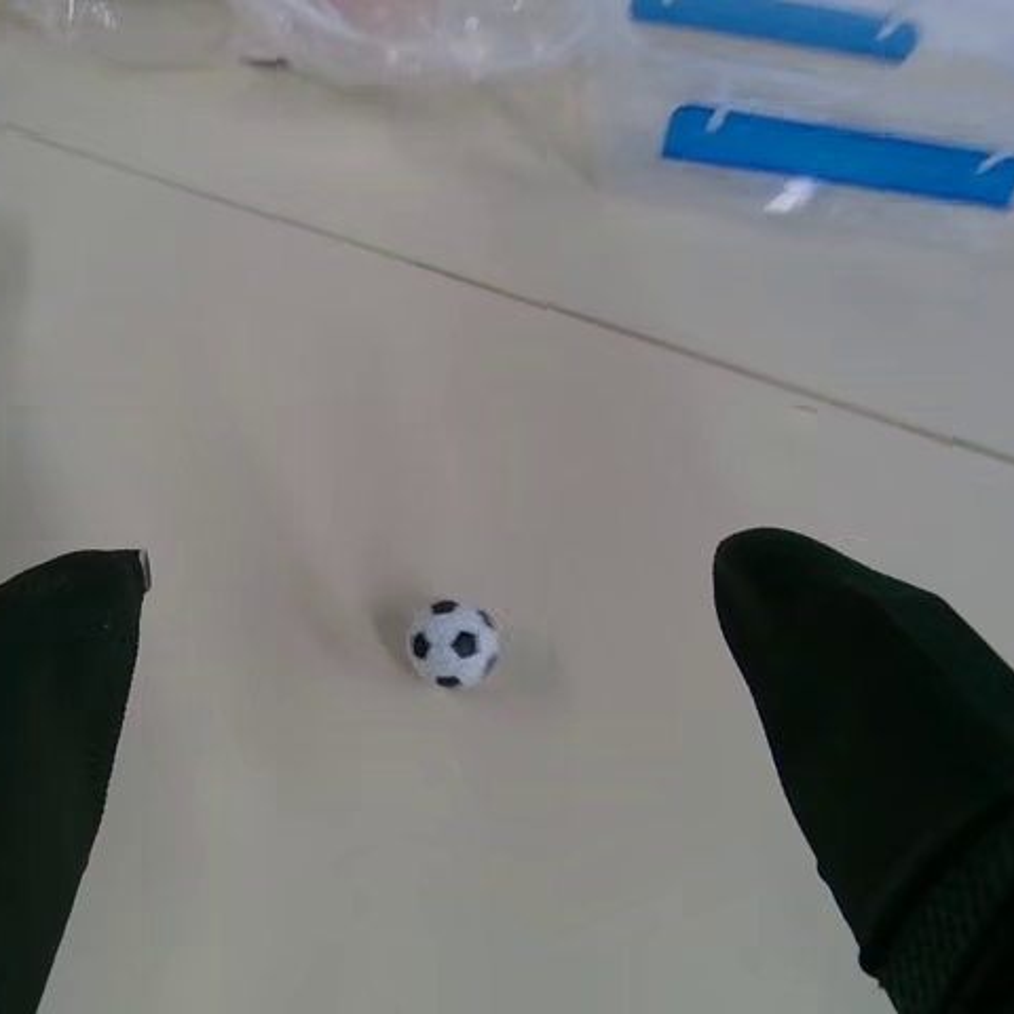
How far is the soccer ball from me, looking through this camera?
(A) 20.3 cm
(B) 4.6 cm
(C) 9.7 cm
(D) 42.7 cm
(A) 20.3 cm
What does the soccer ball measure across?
2.2 cm.
